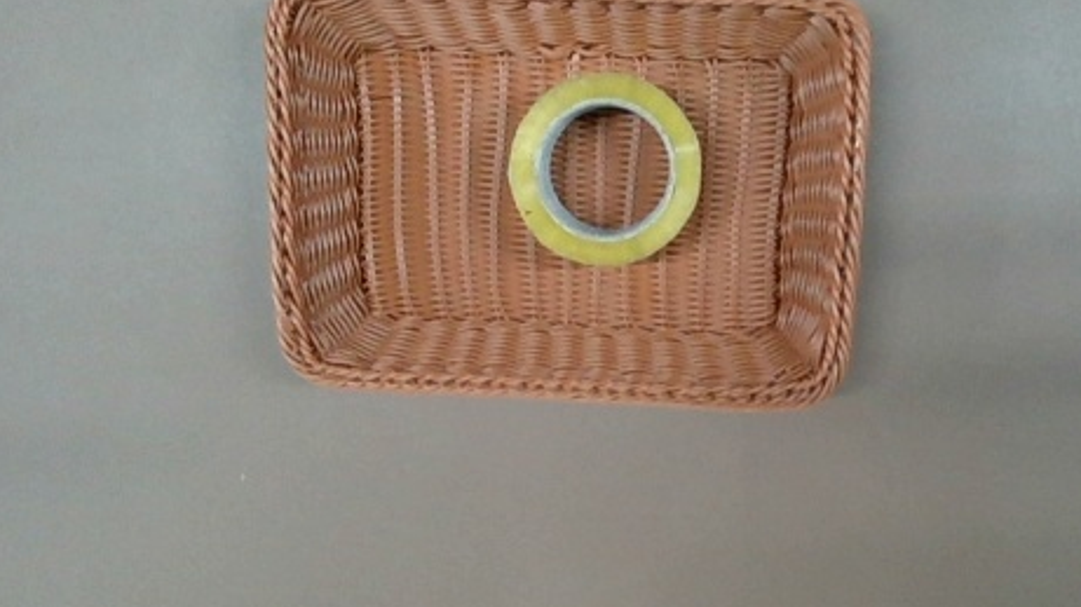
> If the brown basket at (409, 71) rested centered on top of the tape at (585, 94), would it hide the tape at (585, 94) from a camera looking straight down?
yes
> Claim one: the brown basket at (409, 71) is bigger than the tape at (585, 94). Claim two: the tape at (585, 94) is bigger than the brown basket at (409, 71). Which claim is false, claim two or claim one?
claim two
